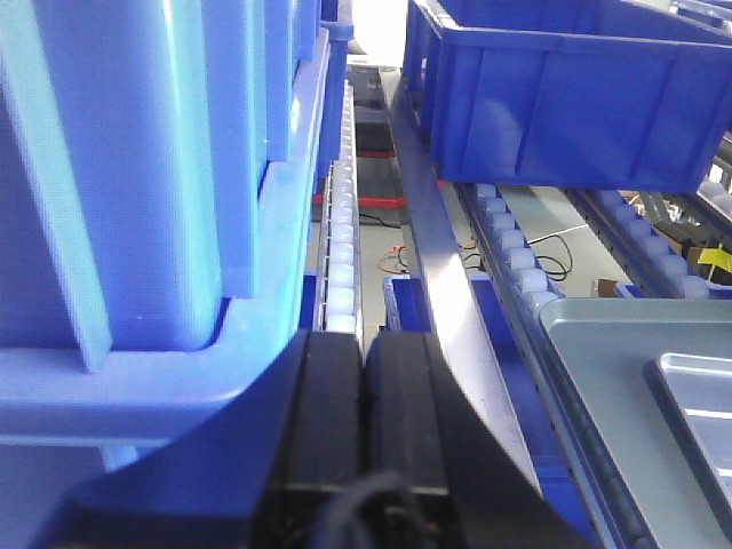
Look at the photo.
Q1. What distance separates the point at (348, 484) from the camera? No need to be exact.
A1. ~74 mm

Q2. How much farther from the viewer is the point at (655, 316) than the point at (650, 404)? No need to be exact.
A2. ~86 mm

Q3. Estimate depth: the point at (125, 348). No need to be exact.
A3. ~164 mm

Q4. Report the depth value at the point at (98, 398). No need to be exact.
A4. ~147 mm

